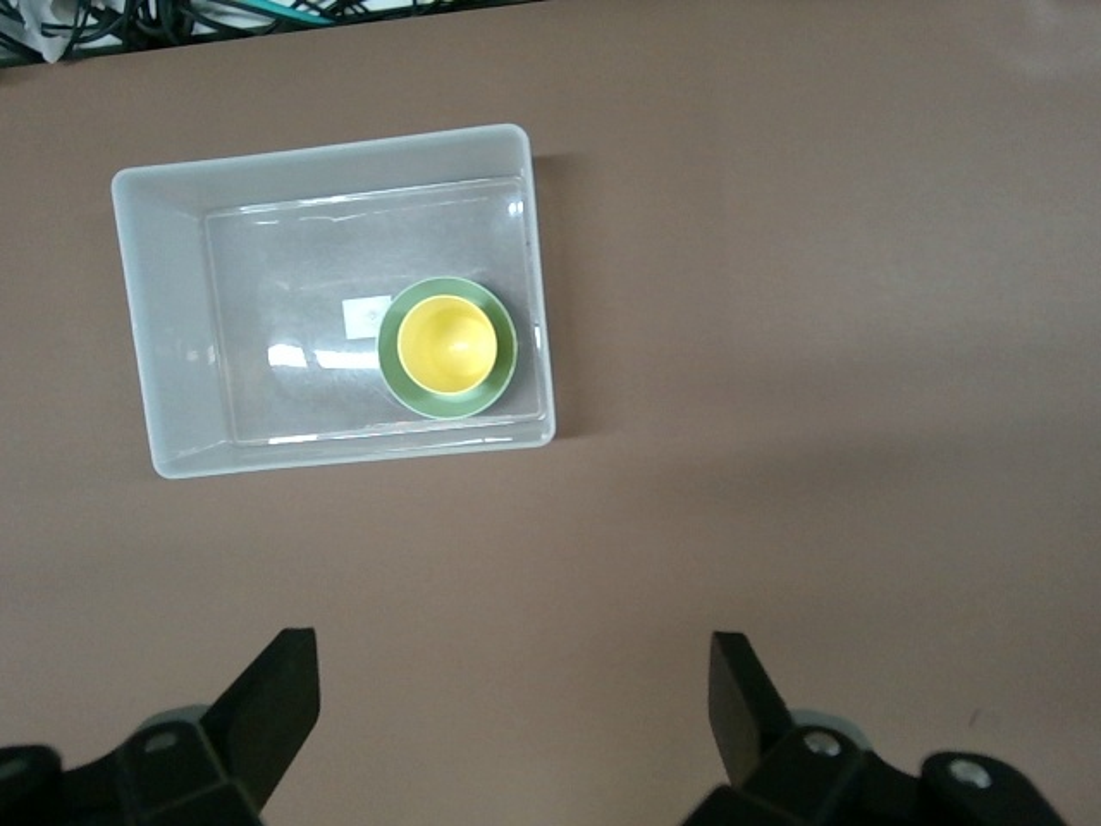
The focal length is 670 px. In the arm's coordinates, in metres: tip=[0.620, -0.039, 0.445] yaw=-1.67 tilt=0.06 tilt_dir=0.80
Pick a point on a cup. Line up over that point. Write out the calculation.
Cup: pixel (448, 345)
Where the gripper would land: (567, 461)
Error right in the picture ~ -0.098 m
Error up in the picture ~ 0.107 m
Picture right, in the arm's axes = (cos(yaw), sin(yaw)) = (cos(-1.67), sin(-1.67)) = (-0.099, -0.995)
Picture up, in the arm's axes = (-sin(yaw), cos(yaw)) = (0.995, -0.099)
Move = error right * picture right + error up * picture up = -0.098 * (-0.099, -0.995) + 0.107 * (0.995, -0.099) = (0.116, 0.087) m
Target = tip + move = (0.620, -0.039) + (0.116, 0.087) = (0.736, 0.048) m
Distance to move = sqrt(0.116**2 + 0.087**2) = 0.145 m
Lined up to begin with (within 0.02 m)? 0.145 >= 0.02, so no
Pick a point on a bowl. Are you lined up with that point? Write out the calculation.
Bowl: pixel (401, 382)
Where the gripper would land: (567, 461)
Error right in the picture ~ -0.141 m
Error up in the picture ~ 0.075 m
Picture right, in the arm's axes = (cos(yaw), sin(yaw)) = (cos(-1.67), sin(-1.67)) = (-0.099, -0.995)
Picture up, in the arm's axes = (-sin(yaw), cos(yaw)) = (0.995, -0.099)
Move = error right * picture right + error up * picture up = -0.141 * (-0.099, -0.995) + 0.075 * (0.995, -0.099) = (0.089, 0.133) m
Target = tip + move = (0.620, -0.039) + (0.089, 0.133) = (0.709, 0.094) m
Distance to move = sqrt(0.089**2 + 0.133**2) = 0.160 m
Lined up (within 0.02 m)? 0.160 >= 0.02, so no
